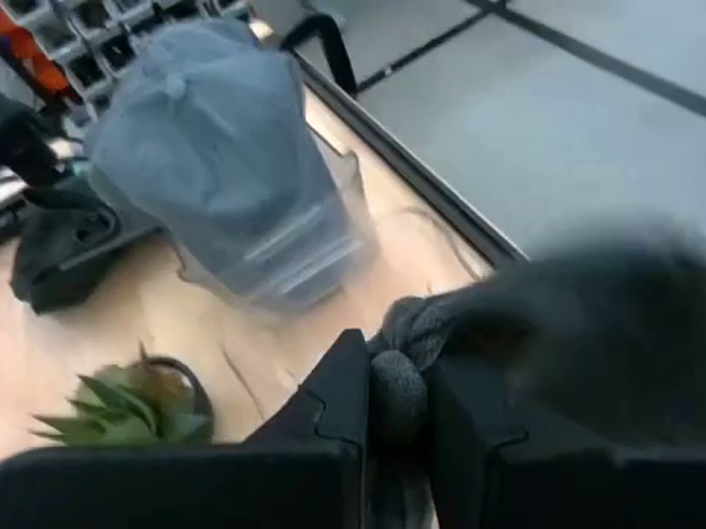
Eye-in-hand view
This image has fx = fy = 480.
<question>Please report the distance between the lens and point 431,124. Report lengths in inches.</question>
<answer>~72 inches</answer>
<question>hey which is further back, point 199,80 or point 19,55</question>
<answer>point 19,55</answer>
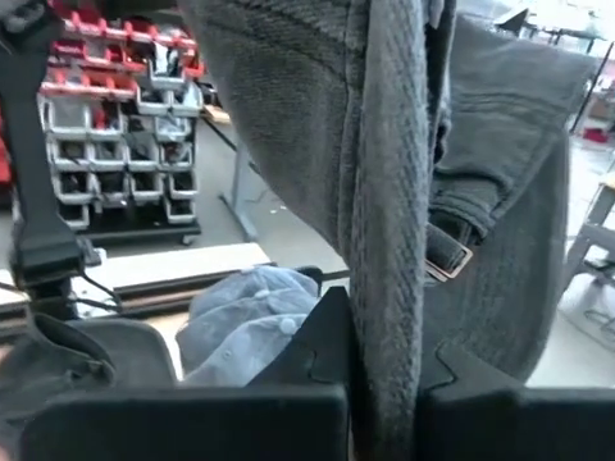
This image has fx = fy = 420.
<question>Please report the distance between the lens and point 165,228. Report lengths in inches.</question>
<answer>~93 inches</answer>
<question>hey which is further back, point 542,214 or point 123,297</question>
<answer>point 123,297</answer>
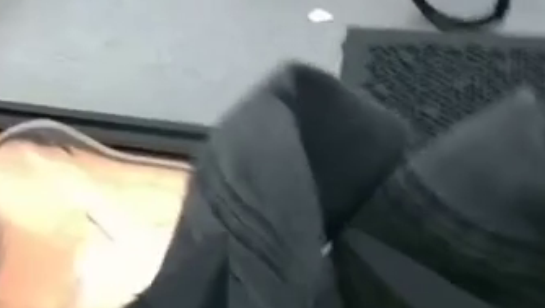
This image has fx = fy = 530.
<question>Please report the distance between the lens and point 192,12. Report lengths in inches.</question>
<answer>~65 inches</answer>
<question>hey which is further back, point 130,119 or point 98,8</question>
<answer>point 98,8</answer>
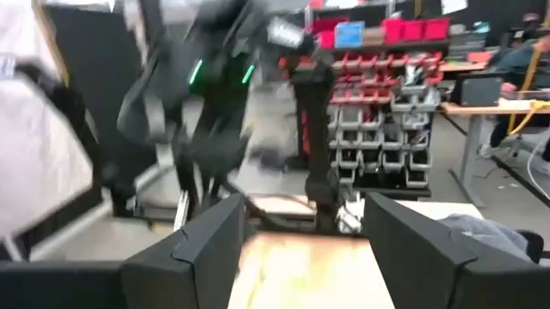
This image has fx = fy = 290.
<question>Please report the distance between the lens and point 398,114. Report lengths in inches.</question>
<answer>~88 inches</answer>
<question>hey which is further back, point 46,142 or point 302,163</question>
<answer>point 302,163</answer>
